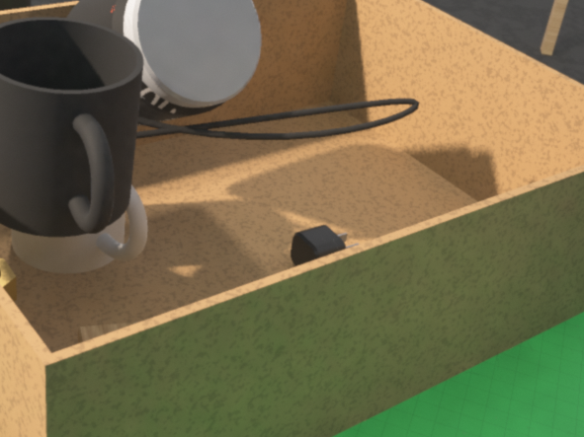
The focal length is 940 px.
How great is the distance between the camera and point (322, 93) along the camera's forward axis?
78.8 centimetres

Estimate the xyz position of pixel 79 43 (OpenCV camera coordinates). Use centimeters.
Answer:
(-10.9, -8.9, 48.0)

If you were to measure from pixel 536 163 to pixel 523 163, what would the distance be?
11 mm

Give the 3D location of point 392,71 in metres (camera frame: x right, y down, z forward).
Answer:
(0.078, -0.114, 0.728)

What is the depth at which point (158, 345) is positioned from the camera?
36.1 centimetres

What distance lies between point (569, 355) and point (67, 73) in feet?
1.086

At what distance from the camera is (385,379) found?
486 mm

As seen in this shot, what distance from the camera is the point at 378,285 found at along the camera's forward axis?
1.429 ft

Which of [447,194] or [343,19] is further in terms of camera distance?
[343,19]

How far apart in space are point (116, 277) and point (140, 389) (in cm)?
20.2

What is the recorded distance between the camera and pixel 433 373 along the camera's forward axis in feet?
1.691

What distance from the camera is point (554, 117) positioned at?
0.617m

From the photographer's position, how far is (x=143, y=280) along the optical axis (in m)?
0.563

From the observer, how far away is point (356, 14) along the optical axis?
0.745 meters

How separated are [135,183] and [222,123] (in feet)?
0.409
